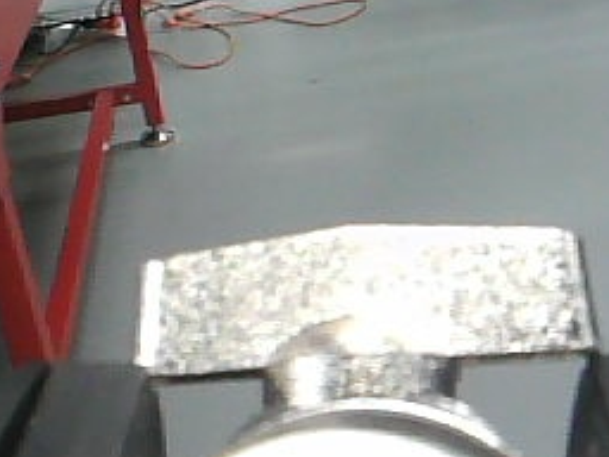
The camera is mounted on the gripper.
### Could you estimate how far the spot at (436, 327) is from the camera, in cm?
Roughly 12.4 centimetres.

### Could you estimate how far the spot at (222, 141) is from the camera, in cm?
Roughly 255.9 centimetres.

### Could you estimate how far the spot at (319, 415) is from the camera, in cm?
Roughly 10.2 centimetres.

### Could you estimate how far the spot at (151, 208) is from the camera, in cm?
Roughly 236.5 centimetres.

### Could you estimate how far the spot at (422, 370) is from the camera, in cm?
Roughly 11.7 centimetres.

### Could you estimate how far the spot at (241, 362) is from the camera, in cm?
Roughly 12.4 centimetres.

